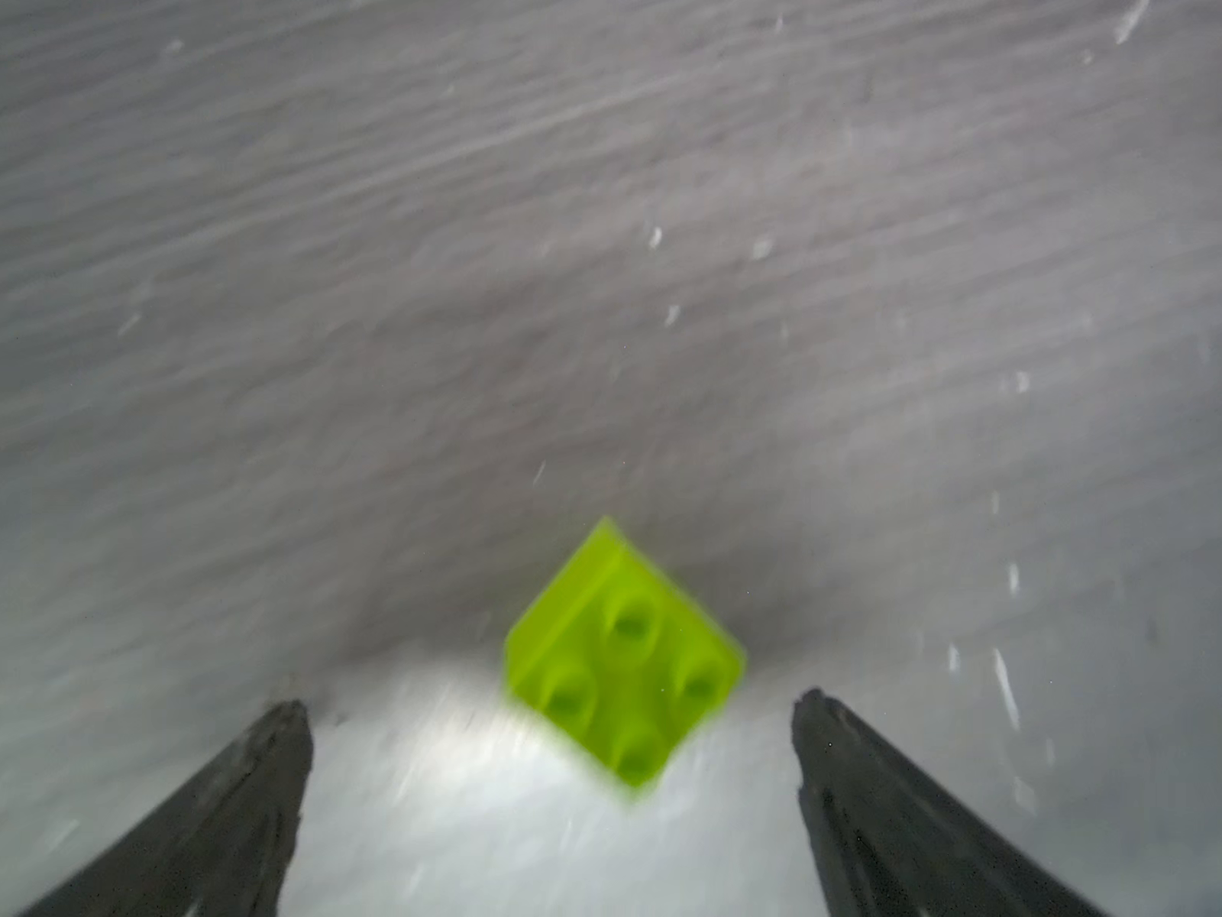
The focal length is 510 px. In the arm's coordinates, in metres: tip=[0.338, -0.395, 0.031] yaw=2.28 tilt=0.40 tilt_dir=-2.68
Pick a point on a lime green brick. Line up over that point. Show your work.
Lime green brick: at (652, 666)
Spot straight below the gripper: (540, 695)
Error right in the picture ≈ 0.018 m
Error up in the picture ≈ 0.013 m
Picture right, in the arm's axes = (cos(yaw), sin(yaw)) = (cos(2.28), sin(2.28)) = (-0.651, 0.759)
Picture up, in the arm's axes = (-sin(yaw), cos(yaw)) = (-0.759, -0.651)
Move = error right × picture right + error up × picture up = 0.018 × (-0.651, 0.759) + 0.013 × (-0.759, -0.651) = (-0.022, 0.005) m
Target = tip + move = (0.338, -0.395) + (-0.022, 0.005) = (0.316, -0.390) m
Distance to move = √((-0.022)² + 0.005²) = 0.023 m
Lined up to begin with (within 0.02 m)? 0.023 ≥ 0.02, so no
